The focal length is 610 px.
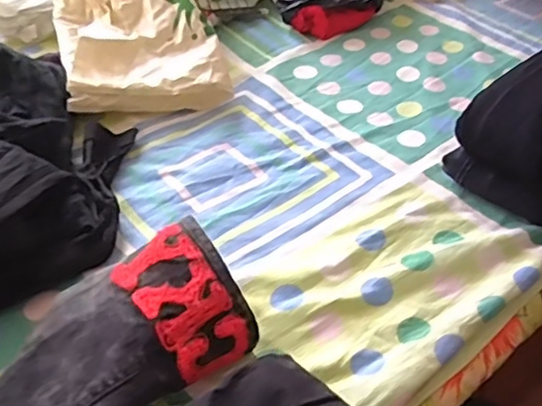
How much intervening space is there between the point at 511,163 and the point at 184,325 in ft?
1.245

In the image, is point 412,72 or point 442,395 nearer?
point 442,395

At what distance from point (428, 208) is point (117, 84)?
1.437ft

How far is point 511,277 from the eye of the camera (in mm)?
625

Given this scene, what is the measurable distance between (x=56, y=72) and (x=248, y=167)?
0.291 meters

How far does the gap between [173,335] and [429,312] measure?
248mm

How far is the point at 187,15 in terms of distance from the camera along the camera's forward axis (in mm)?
889

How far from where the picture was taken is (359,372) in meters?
0.573

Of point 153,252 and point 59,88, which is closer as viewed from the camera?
point 153,252

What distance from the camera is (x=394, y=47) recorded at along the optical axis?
956 mm

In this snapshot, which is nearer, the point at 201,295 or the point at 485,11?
the point at 201,295

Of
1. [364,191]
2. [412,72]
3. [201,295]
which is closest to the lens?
[201,295]

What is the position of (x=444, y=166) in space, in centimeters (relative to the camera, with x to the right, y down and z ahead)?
(21.2, -4.4, 72.6)

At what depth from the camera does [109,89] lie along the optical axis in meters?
0.818

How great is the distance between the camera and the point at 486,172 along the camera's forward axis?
685mm

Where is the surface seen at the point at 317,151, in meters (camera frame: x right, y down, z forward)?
(0.060, -0.067, 0.783)

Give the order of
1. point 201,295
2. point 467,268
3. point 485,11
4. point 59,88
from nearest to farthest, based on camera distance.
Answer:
point 201,295 → point 467,268 → point 59,88 → point 485,11

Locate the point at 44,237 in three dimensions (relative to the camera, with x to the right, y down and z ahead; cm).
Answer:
(-21.8, 3.0, 64.5)

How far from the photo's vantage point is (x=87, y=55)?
2.783ft

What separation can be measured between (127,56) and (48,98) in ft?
0.436

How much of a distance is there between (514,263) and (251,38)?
577mm

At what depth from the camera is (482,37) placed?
3.189ft

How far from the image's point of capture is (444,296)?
633 millimetres
